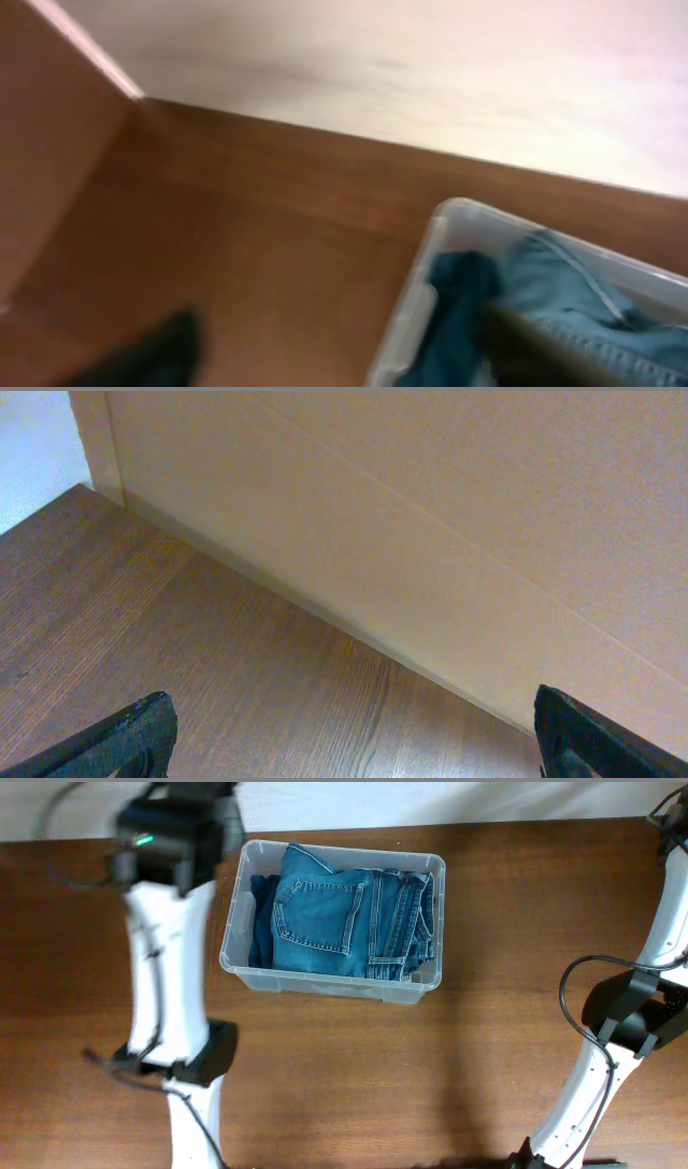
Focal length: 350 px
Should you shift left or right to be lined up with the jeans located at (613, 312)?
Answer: right
